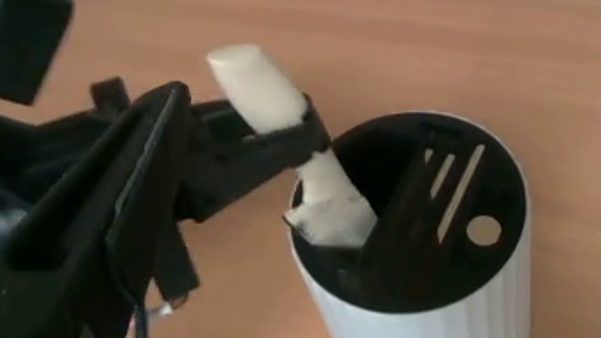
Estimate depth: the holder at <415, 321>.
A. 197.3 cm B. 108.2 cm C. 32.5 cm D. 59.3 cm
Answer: C
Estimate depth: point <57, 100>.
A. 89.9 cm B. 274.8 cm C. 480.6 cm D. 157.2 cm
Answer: A
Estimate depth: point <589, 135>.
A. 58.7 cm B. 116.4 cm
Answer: A
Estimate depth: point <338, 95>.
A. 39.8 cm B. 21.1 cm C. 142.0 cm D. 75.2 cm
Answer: D
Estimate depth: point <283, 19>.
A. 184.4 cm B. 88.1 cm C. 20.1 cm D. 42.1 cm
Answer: B
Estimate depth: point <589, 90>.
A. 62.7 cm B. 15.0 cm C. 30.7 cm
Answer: A
